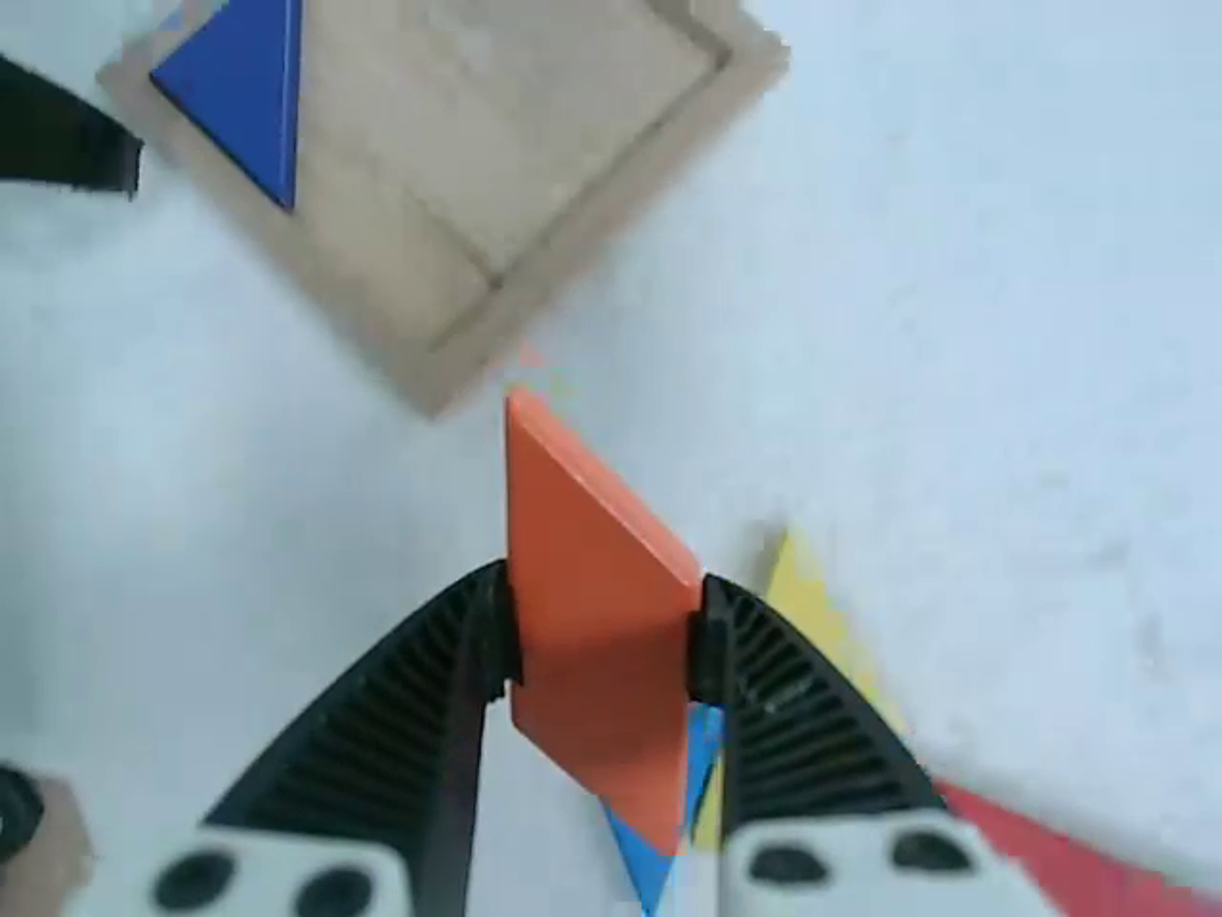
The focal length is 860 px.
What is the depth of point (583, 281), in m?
0.199
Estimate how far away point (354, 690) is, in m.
0.097
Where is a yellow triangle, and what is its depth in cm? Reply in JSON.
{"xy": [795, 593], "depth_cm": 18.4}
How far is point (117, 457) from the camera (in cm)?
19.2
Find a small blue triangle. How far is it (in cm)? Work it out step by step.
Position in the image: (231, 77)
Endpoints: (170, 101), (295, 105)
Size in pixels = √((295 - 170)² + (105 - 101)²) = 125 px
Physical size ≈ 3.0 cm
Depth = focal length · physical size / size in pixels = 860 · 3.0 / 125 = 20.6 cm
